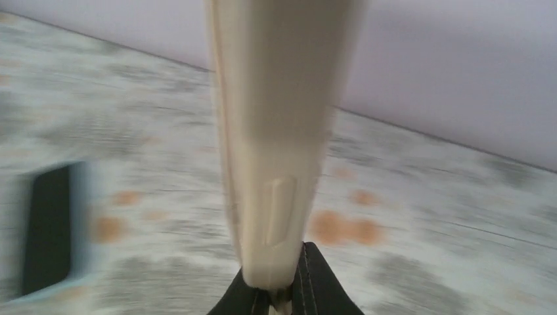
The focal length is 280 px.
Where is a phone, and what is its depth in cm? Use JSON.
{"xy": [54, 262], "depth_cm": 28.5}
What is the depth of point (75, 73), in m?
0.448
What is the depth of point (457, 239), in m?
0.290
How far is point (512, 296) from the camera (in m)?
0.262
